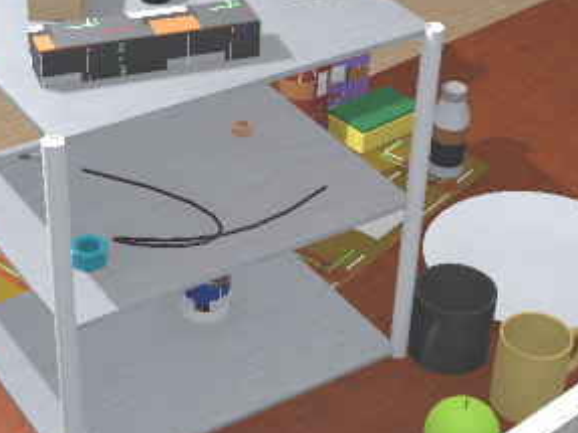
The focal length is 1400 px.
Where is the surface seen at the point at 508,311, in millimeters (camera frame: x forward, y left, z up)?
(1512, -236, -102)

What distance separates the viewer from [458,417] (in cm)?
129.8

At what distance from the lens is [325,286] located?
1.54 m

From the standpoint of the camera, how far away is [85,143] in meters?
1.41

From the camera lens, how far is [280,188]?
4.462 ft

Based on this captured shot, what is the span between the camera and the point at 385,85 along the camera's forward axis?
72.57 inches

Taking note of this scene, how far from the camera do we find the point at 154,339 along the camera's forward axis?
1.46m

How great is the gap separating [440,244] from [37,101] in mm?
628

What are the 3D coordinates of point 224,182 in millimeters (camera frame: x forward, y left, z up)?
(1365, 63, 33)

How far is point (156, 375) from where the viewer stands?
1410 mm

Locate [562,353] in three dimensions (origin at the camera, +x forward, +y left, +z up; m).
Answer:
(1.345, -0.261, -0.131)

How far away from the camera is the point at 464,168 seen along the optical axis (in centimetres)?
175.6

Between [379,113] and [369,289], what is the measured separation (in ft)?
1.03

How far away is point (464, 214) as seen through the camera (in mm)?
1656
